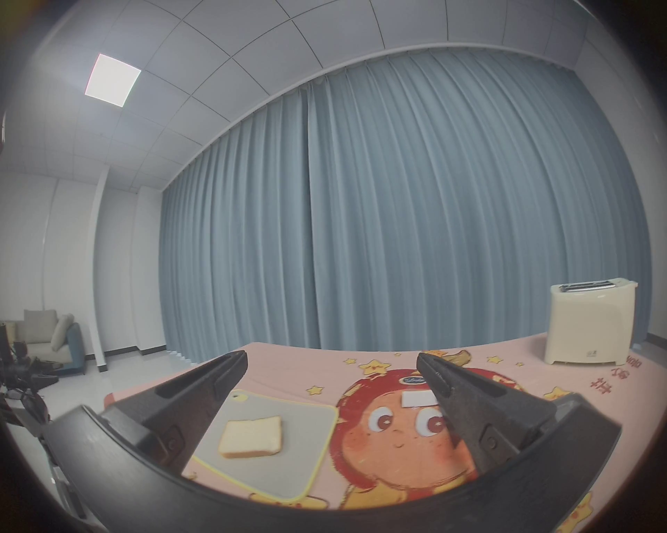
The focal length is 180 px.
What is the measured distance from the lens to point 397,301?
97.4 centimetres

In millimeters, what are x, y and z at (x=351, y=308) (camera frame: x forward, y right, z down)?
(1058, 110, 250)

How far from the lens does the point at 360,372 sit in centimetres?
41.4

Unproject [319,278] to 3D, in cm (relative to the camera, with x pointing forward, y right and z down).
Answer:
(111.3, -8.7, 7.3)

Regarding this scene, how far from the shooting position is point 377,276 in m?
1.028

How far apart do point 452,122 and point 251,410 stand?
5.268 ft

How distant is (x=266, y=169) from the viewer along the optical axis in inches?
54.20

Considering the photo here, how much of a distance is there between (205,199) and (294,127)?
129.8cm

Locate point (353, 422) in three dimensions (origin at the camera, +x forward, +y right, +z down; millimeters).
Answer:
(242, 34, 262)

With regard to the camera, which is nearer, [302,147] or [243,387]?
[243,387]

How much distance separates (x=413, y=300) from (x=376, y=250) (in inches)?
13.92

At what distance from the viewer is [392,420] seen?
0.234m

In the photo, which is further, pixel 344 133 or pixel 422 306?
pixel 344 133

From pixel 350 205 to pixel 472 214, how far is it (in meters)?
0.719

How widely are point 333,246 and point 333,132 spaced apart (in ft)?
2.745

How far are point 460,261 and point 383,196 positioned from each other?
1.872 ft

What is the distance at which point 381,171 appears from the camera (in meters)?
1.015

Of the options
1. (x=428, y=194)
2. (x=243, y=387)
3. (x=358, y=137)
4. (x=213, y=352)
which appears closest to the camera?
(x=243, y=387)

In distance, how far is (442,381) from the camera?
7.0cm

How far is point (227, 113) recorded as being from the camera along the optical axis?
1457mm

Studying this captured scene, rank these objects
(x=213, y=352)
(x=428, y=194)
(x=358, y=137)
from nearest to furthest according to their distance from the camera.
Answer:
(x=428, y=194), (x=358, y=137), (x=213, y=352)

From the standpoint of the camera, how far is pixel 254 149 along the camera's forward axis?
4.831 ft

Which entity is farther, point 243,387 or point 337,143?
point 337,143
